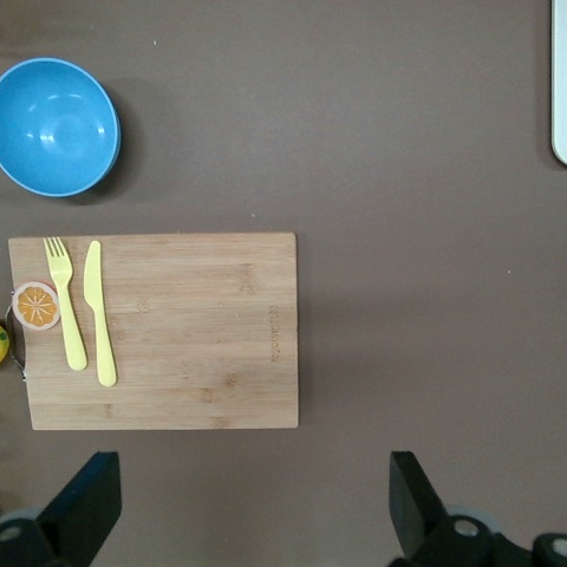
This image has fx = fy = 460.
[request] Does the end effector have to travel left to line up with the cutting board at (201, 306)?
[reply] yes
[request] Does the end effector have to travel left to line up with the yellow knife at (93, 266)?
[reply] yes
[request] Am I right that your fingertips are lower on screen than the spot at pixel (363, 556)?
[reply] no
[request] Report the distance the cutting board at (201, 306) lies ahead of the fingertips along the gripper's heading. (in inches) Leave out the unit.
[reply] 14.6
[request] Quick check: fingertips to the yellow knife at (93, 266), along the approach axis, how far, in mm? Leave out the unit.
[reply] 364
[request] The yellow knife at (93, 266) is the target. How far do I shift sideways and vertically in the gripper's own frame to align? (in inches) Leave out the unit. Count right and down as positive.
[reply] [-8.2, -2.2]
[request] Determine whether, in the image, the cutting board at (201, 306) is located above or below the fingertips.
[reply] above
